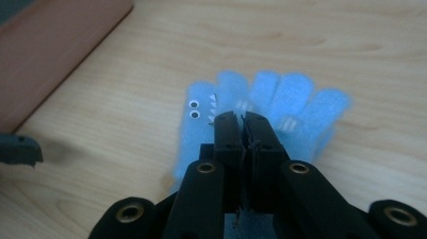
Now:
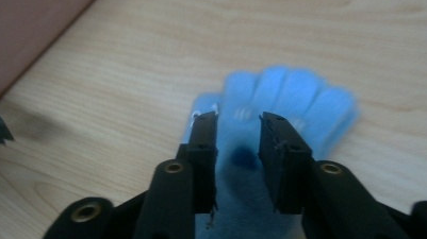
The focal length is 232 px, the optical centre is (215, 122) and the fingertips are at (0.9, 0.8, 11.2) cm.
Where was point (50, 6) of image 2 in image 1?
[69, 45]
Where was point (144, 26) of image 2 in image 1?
[150, 60]
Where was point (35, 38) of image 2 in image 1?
[54, 72]
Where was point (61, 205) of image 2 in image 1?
[84, 219]
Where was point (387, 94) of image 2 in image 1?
[356, 115]
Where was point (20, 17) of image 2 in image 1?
[44, 55]
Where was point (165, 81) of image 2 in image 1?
[172, 108]
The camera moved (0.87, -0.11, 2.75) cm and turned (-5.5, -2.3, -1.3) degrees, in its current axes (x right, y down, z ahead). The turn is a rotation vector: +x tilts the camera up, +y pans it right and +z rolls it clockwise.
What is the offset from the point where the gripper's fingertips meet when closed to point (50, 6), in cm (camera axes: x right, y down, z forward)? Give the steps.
Same point in image 1: (69, 45)
Lens distortion: small
With the camera's turn undone = (69, 45) rotated by (5.5, 2.3, 1.3) degrees = (79, 18)
Shift in x = 79 - 50 = 29 px
Pixels from centre = 79 - 215 = -136 px
Depth = (focal length * move right - pixels from centre * move ahead) / shift = (232 * 0.87 - (-136) * 2.75) / 29 = (201.84 - (-374)) / 29 = 575.84 / 29 = 19.9 cm
Right of the camera ≈ -14.3 cm
Down from the camera ≈ -10.1 cm
From the fingertips = (right, down, depth) - fingertips = (-14.3, -10.1, 19.9) - (0.9, 0.8, 11.2) = (-15.2, -10.9, 8.7) cm
Would the fingertips close on that exact spot? no
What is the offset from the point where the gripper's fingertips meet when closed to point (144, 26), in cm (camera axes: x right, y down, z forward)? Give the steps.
Same point in image 1: (150, 60)
Lens distortion: small
With the camera's turn undone = (150, 60) rotated by (5.5, 2.3, 1.3) degrees = (160, 35)
Shift in x = 160 - 144 = 16 px
Pixels from centre = 160 - 215 = -55 px
Depth = (focal length * move right - pixels from centre * move ahead) / shift = (232 * 0.87 - (-55) * 2.75) / 16 = (201.84 - (-151.25)) / 16 = 353.09 / 16 = 22.1 cm
Right of the camera ≈ -6.8 cm
Down from the camera ≈ -9.3 cm
From the fingertips = (right, down, depth) - fingertips = (-6.8, -9.3, 22.1) - (0.9, 0.8, 11.2) = (-7.7, -10.1, 10.9) cm
Would the fingertips close on that exact spot? no
